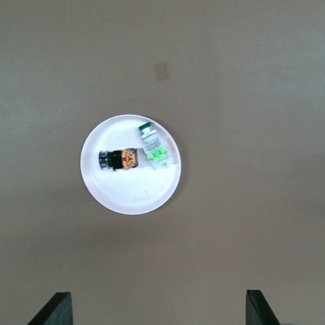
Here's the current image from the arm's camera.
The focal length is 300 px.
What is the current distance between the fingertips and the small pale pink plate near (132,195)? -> Looks like 41.5 cm.
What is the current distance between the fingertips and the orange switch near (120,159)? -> Looks like 39.0 cm.
